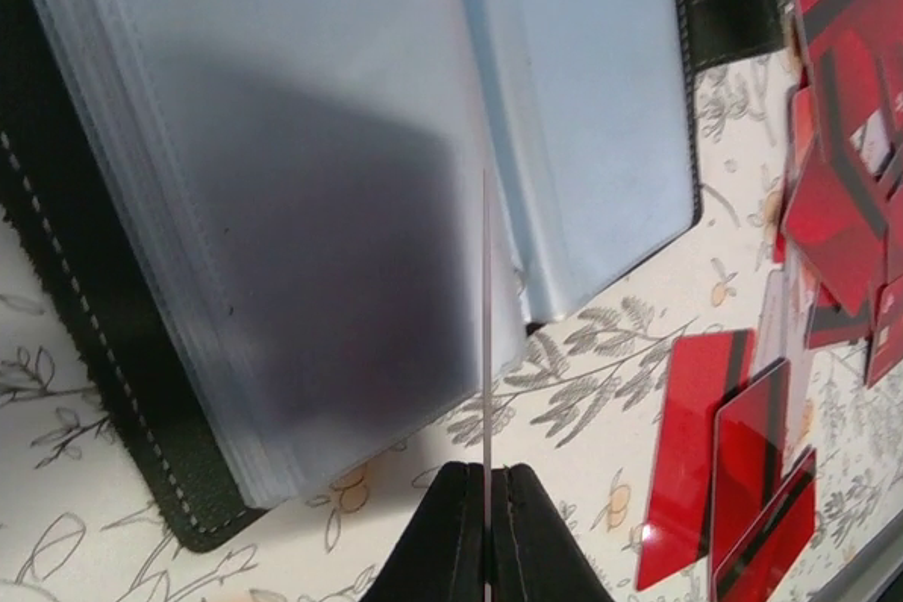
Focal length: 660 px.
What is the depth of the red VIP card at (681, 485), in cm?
22.5
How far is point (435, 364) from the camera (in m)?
0.12
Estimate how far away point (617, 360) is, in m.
0.18
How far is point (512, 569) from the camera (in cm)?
6.7
